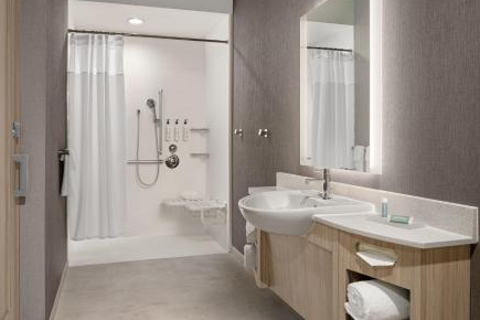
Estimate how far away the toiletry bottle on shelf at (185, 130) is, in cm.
441.8
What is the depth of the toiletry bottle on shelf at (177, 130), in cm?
439.8
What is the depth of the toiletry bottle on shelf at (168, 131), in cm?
438.7
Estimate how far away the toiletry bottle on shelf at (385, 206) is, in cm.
163.1
